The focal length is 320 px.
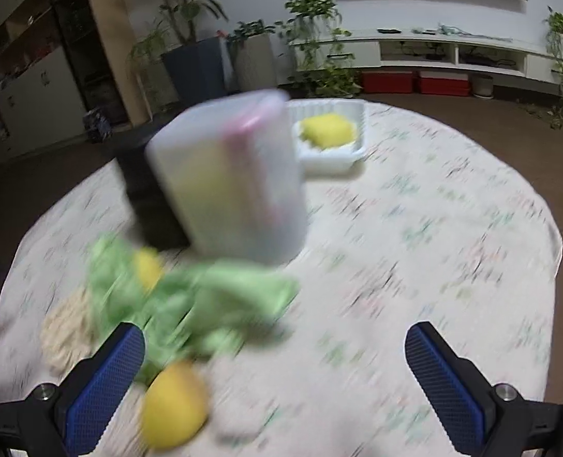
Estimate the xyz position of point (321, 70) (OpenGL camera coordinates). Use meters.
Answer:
(0.241, 0.937, -1.703)

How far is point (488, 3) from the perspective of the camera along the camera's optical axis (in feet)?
4.474

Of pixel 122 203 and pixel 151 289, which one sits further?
pixel 122 203

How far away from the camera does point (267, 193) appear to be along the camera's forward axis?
0.227 meters

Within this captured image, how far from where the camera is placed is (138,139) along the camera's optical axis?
0.256 m

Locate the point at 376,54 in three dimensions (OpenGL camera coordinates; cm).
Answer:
(56.3, 102.9, -161.2)

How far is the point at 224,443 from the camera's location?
156 mm

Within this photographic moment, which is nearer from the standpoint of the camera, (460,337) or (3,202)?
(460,337)

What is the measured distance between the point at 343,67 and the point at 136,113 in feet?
5.557

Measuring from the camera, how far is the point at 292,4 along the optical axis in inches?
62.45

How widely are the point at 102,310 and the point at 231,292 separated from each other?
8.3cm

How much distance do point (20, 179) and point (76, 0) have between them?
1.806 metres

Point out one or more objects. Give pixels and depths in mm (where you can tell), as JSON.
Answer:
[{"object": "white tray", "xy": [358, 132]}, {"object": "green cloth", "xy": [195, 300], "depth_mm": 178}, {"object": "patterned tablecloth", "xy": [428, 238], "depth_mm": 257}, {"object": "beige cloth", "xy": [69, 333], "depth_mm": 204}]

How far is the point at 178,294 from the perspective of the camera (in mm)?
180

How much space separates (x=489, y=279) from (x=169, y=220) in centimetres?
28.7

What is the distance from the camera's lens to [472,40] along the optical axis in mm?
1396

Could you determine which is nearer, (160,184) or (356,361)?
(356,361)

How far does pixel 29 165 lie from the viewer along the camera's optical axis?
8.624ft
